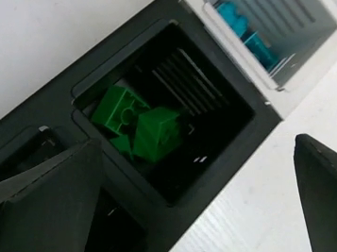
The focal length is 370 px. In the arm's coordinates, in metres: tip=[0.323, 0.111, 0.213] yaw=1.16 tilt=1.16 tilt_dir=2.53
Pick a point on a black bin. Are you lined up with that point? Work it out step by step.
Black bin: at (219, 152)
Going straight down, the gripper lands at: (114, 169)
Error right in the image ≈ 0.037 m
Error up in the image ≈ 0.003 m
Image right, in the arm's axes = (cos(yaw), sin(yaw)) = (cos(1.16), sin(1.16)) = (0.399, 0.917)
Image up, in the arm's axes = (-sin(yaw), cos(yaw)) = (-0.917, 0.399)
Move = error right * image right + error up * image up = 0.037 * (0.399, 0.917) + 0.003 * (-0.917, 0.399) = (0.012, 0.035) m
Goal = tip + move = (0.323, 0.111) + (0.012, 0.035) = (0.335, 0.146) m
Length of the move = sqrt(0.012^2 + 0.035^2) = 0.037 m
Lined up (within 0.02 m)? 0.037 >= 0.02, so no
